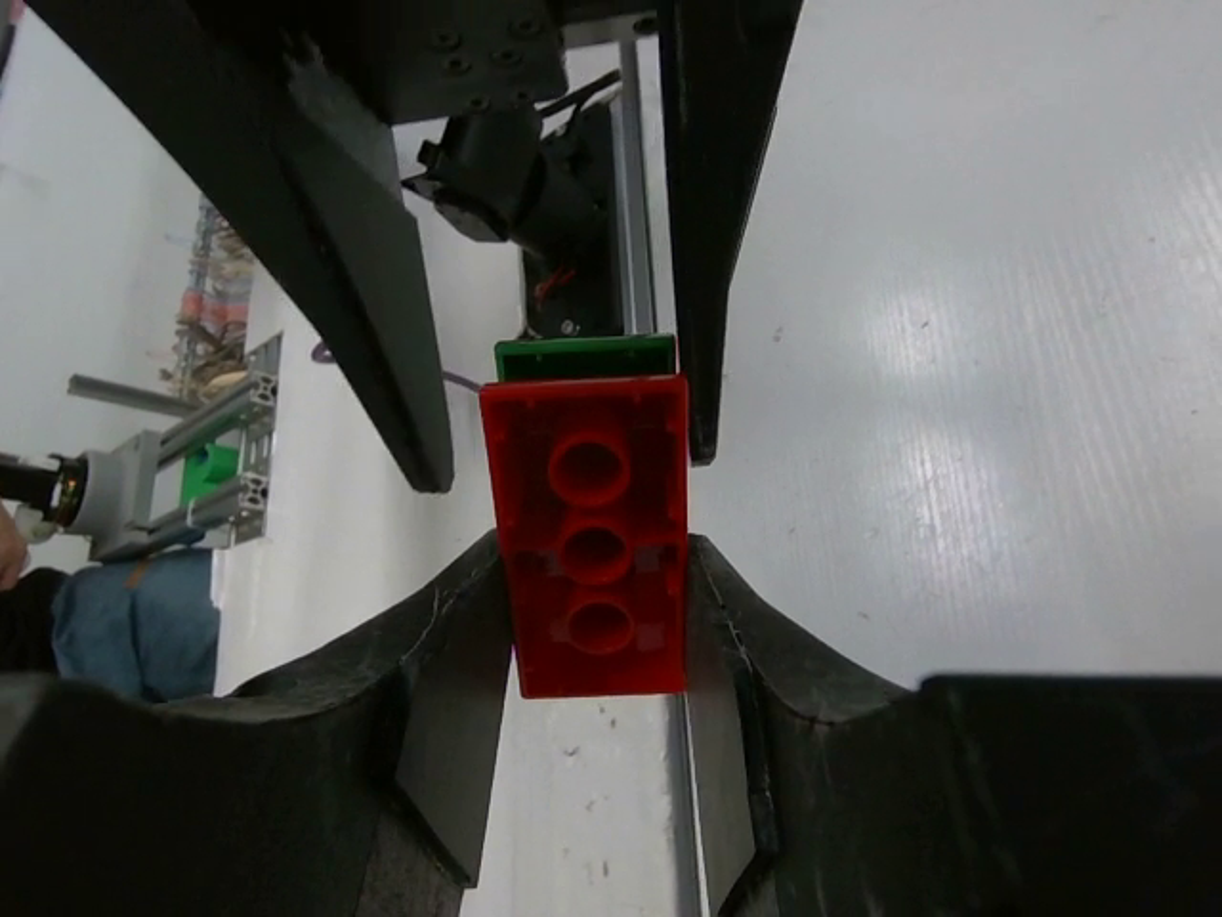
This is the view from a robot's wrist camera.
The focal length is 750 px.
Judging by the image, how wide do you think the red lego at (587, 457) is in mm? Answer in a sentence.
I'd estimate 32 mm.
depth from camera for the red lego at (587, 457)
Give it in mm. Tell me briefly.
About 123 mm.
